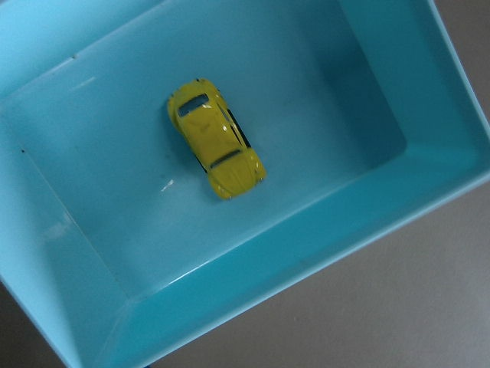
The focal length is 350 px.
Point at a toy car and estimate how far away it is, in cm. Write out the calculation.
Position in the image: (200, 113)
Opposite edges: (183, 86), (246, 190)
Size in the image = √((246 − 183)² + (190 − 86)²) = 122 px
Actual size ≈ 10.1 cm
Distance from the camera = focal length × actual size ÷ size in the image = 350 × 10.1 ÷ 122 = 29.0 cm
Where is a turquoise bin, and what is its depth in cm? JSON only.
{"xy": [126, 260], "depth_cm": 33.1}
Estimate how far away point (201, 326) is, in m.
0.25
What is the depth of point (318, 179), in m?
0.32
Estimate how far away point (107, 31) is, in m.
0.30
